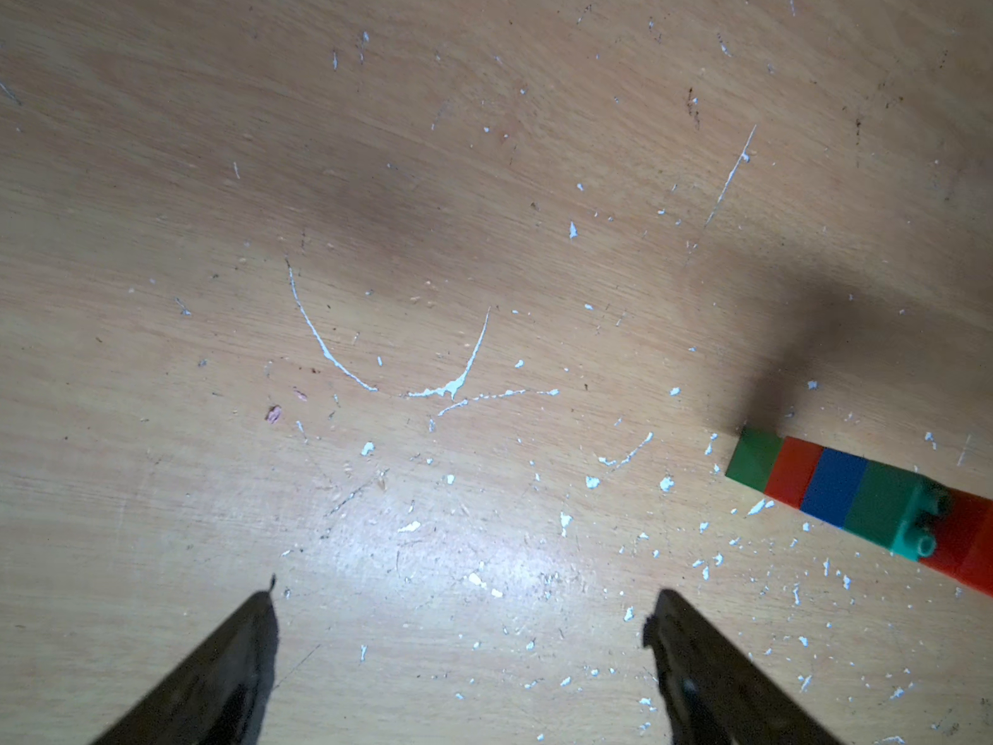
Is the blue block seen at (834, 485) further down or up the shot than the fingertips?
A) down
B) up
B)
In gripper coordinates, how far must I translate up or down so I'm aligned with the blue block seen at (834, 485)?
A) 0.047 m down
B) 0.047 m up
A)
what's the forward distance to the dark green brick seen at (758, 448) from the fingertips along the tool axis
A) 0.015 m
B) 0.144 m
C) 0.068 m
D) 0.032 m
B)
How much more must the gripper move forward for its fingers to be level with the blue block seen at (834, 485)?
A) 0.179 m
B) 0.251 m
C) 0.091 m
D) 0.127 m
C)
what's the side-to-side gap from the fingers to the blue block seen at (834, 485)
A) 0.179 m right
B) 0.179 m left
A)
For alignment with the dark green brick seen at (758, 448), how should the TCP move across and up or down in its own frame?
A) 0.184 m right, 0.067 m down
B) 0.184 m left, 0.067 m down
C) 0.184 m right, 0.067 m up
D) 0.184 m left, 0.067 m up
A)
